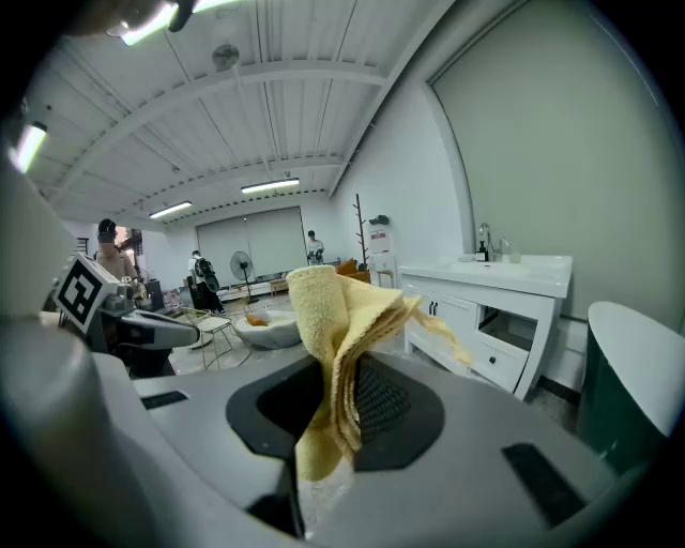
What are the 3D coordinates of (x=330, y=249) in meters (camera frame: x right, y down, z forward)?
(-0.374, -0.659, 4.875)

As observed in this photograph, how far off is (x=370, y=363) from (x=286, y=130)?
3066 millimetres

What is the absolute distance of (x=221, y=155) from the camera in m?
2.031

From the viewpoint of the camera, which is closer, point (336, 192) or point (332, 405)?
point (332, 405)

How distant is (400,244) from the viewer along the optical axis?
78.58 inches

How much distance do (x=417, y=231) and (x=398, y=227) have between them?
378 millimetres

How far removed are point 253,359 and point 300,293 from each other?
2.025m

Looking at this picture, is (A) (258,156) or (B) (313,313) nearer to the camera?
(B) (313,313)

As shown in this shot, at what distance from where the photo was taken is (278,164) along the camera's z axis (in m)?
2.735

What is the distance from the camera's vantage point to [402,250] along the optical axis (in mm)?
1975

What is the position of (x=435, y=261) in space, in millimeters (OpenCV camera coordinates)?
(771, -82, 1238)

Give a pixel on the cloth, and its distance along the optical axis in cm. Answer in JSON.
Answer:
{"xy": [332, 320], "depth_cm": 9.3}

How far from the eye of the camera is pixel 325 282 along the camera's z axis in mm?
97

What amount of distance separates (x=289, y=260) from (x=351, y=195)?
102.61 inches

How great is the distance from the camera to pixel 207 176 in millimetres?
2387

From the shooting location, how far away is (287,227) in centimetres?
457.2

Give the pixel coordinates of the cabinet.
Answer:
[499,311]

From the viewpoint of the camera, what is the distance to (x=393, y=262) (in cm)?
218.1
